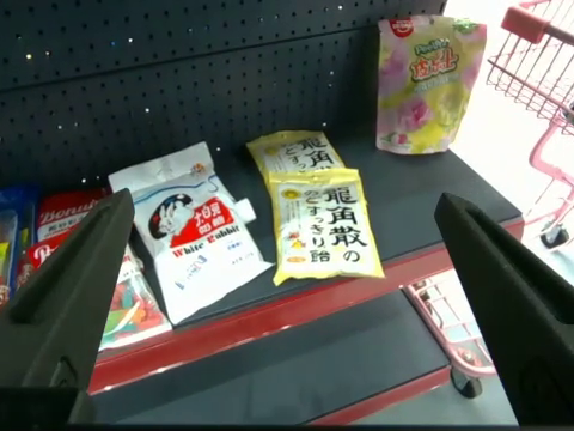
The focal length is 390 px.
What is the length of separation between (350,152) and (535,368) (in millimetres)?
593

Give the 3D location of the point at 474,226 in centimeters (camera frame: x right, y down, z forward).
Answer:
(5.1, 0.3, 11.3)

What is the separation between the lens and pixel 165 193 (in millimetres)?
504

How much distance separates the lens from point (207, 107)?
0.582 metres

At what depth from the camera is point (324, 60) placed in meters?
0.613

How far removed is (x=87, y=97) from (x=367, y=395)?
72.1 cm

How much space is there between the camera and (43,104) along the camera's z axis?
0.480m

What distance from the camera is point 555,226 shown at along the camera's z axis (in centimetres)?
117.7

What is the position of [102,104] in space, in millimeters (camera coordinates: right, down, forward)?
(-250, -149, 513)

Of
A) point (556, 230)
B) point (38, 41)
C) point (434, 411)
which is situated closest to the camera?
point (38, 41)

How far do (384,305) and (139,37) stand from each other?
730 millimetres

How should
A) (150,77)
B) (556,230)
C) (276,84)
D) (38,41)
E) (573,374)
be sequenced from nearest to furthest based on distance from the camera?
(573,374)
(38,41)
(150,77)
(276,84)
(556,230)

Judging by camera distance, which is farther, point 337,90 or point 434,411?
point 434,411

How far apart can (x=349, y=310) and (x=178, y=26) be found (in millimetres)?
668

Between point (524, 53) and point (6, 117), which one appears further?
point (524, 53)

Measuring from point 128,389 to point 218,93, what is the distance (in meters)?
0.587

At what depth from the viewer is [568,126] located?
57.3 centimetres

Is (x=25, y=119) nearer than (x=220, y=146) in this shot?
Yes

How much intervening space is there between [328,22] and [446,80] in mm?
203

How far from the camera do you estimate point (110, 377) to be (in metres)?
0.414

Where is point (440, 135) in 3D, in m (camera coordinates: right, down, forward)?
(0.243, -0.126, 0.648)

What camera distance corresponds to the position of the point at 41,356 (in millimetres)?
68

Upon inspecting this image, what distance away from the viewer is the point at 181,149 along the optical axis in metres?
0.609
